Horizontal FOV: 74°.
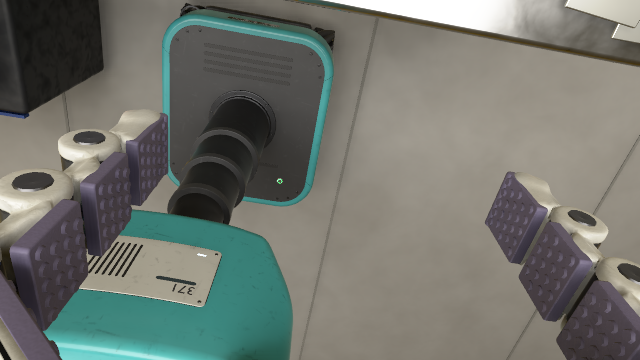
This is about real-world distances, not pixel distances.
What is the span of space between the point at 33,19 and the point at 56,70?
156 millimetres

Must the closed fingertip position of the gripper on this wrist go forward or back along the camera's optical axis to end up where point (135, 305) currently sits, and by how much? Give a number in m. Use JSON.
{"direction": "forward", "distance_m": 0.333}

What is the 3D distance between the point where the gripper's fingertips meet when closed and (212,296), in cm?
42.2

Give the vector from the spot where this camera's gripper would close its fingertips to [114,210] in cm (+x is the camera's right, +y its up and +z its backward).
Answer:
(-5.9, -1.1, 3.9)

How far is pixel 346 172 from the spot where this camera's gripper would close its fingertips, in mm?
1441

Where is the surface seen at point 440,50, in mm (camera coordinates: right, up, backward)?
(386, 415, -1362)

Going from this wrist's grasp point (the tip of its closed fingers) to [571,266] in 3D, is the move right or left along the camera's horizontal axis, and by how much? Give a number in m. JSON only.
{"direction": "right", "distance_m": 0.059}

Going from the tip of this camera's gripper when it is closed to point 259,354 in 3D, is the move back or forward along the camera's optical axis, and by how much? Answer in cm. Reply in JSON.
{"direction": "forward", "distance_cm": 33.3}

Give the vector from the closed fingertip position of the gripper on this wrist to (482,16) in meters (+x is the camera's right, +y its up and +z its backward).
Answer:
(0.190, 0.194, -0.363)

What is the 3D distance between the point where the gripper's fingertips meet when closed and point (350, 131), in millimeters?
1366

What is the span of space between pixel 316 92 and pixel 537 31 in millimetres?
730

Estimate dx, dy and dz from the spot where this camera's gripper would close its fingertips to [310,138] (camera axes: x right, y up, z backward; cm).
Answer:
(-3.4, 12.0, -111.1)

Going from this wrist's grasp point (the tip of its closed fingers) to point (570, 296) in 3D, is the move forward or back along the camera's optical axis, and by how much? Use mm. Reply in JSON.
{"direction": "back", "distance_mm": 37}

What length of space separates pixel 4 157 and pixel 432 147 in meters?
1.585

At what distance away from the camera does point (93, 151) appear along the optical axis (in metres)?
0.110

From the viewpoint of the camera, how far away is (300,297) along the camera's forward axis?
190.6 centimetres

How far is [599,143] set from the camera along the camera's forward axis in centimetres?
150.9

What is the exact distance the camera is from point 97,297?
0.483 meters

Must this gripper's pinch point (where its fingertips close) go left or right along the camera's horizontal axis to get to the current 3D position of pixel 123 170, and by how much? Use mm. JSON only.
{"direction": "left", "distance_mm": 58}

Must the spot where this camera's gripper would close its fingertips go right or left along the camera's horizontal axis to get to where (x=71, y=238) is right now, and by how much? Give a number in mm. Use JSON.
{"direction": "left", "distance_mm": 59}
